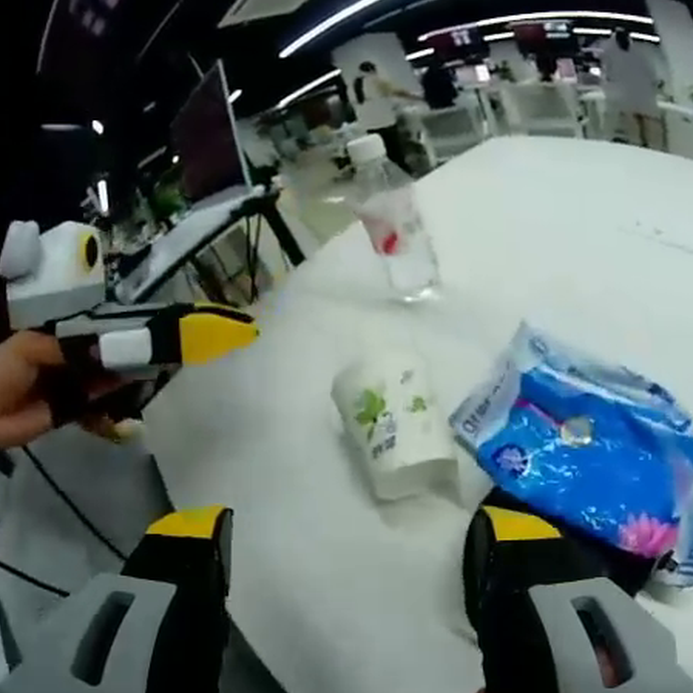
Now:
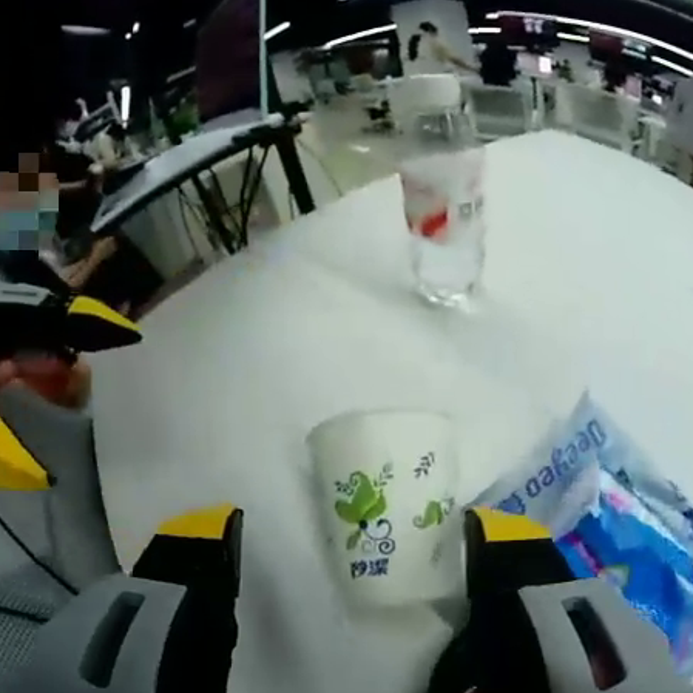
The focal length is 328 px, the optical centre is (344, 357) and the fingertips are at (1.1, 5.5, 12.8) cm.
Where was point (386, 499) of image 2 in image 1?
[385, 400]
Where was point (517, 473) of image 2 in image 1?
[485, 387]
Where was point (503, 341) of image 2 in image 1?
[465, 312]
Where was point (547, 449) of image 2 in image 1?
[501, 364]
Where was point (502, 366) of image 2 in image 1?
[466, 328]
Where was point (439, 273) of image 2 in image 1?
[404, 278]
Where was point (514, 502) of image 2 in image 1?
[485, 404]
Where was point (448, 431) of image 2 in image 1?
[422, 362]
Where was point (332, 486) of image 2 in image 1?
[352, 409]
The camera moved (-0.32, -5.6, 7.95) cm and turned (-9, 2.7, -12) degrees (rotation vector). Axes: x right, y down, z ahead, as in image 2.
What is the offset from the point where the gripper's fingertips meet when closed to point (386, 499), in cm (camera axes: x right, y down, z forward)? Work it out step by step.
Same point in image 1: (385, 400)
Lens distortion: small
Corrected for the turn = (385, 400) rotated by (9, -2.7, 12) degrees = (365, 354)
Disparity in y = 354 − 499 = -145 px
Pixels from centre = 354 − 357 = -3 px
Depth = (focal length × move down − pixels from centre × move ahead) ÷ disparity = (328 × (-5.6) − (-3) × 7.95) ÷ (-145) = (-1836.8 − (-23.85)) ÷ (-145) = -1812.95 ÷ (-145) = 12.5 cm
Right of the camera ≈ 1.7 cm
Down from the camera ≈ 5.9 cm
From the fingertips = (right, down, depth) − fingertips = (1.7, 5.9, 12.5) − (1.1, 5.5, 12.8) = (0.6, 0.4, -0.3) cm
Between the fingers? yes
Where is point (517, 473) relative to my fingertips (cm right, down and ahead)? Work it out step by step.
Same point in image 1: (485, 387)
Lens distortion: too large to triangulate
Depth by eye ≈ 14.8 cm
Right of the camera ≈ 9.2 cm
Down from the camera ≈ 6.1 cm
From the fingertips = (right, down, depth) − fingertips = (9.2, 6.1, 14.8) − (1.1, 5.5, 12.8) = (8.1, 0.6, 2.0) cm
Between the fingers? no
